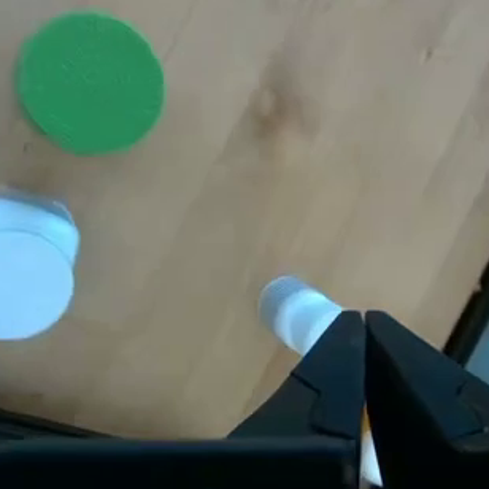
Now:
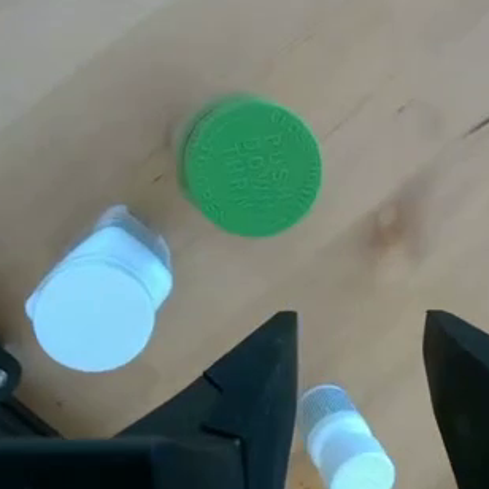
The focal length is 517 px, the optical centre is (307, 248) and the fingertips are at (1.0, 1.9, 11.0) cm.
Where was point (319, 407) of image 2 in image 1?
[275, 298]
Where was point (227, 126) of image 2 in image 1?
[46, 48]
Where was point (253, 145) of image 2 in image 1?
[79, 58]
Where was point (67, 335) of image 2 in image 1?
out of view
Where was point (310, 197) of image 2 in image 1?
[159, 89]
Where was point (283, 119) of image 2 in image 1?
[97, 24]
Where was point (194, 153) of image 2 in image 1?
[26, 87]
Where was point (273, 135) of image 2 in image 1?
[94, 42]
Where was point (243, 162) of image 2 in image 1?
[78, 79]
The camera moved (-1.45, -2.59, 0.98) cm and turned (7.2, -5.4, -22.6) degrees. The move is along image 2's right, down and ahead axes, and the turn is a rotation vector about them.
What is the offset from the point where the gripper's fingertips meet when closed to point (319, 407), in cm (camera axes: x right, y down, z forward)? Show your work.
In image 1: (275, 298)
Lens distortion: small
Without the rotation = (275, 298) rotated by (-7.2, 5.4, 22.6) degrees = (293, 356)
Shift in y = 356 - 407 = -51 px
Pixels from centre = 356 - 248 = 108 px
Depth = (focal length · move down - pixels from centre · move ahead) / shift = (517 · (-2.59) - 108 · 0.98) / (-51) = (-1339.03 - 105.84) / (-51) = -1444.87 / (-51) = 28.3 cm
Right of the camera = (x - centre x) · depth / focal length = (319 - 307) · 28.3 / 517 = 0.7 cm
Down from the camera = (y - centre y) · depth / focal length = (407 - 248) · 28.3 / 517 = 8.7 cm
Offset = (right, down, depth) - fingertips = (0.7, 8.7, 28.3) - (1.0, 1.9, 11.0) = (-0.3, 6.8, 17.3) cm
Between the fingers? no
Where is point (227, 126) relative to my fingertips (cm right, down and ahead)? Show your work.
In image 1: (46, 48)
Lens distortion: small
Without the rotation = (46, 48) rotated by (-7.2, 5.4, 22.6) degrees = (190, 56)
Shift in y = 56 - 126 = -70 px
Pixels from centre = 56 - 248 = -192 px
Depth = (focal length · move down - pixels from centre · move ahead) / shift = (517 · (-2.59) - (-192) · 0.98) / (-70) = (-1339.03 - (-188.16)) / (-70) = -1150.87 / (-70) = 16.4 cm
Right of the camera = (x - centre x) · depth / focal length = (227 - 307) · 16.4 / 517 = -2.5 cm
Down from the camera = (y - centre y) · depth / focal length = (126 - 248) · 16.4 / 517 = -3.9 cm
Offset = (right, down, depth) - fingertips = (-2.5, -3.9, 16.4) - (1.0, 1.9, 11.0) = (-3.5, -5.8, 5.4) cm
Between the fingers? no
